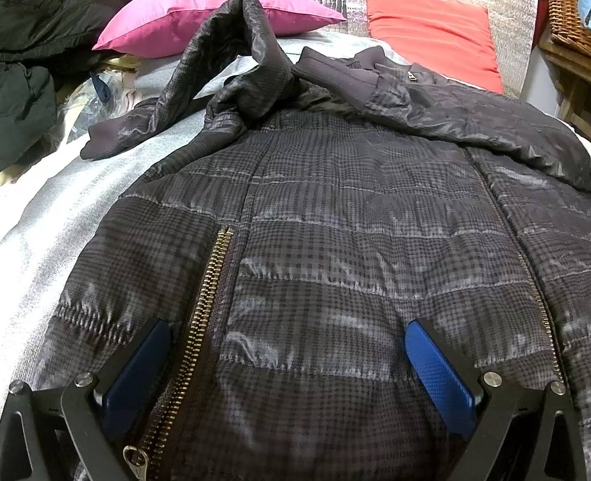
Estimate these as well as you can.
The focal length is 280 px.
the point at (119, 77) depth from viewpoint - 16 inches
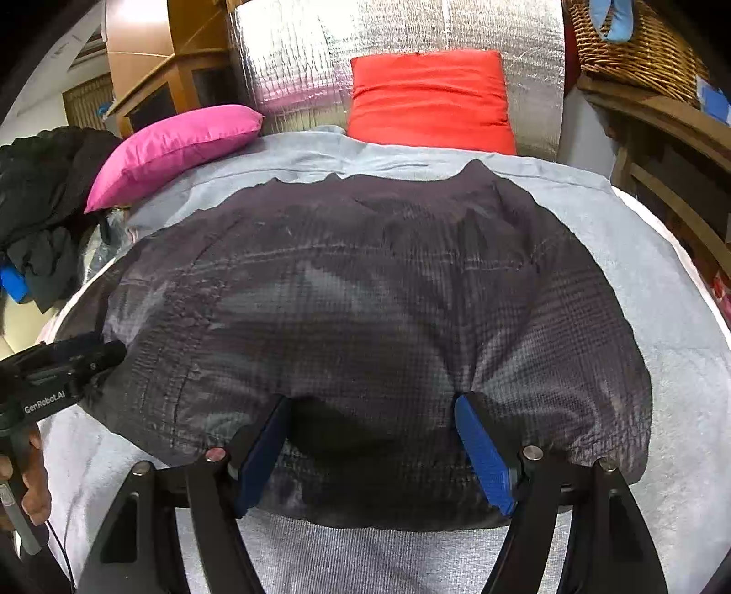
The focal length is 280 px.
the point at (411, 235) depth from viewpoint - 6 inches
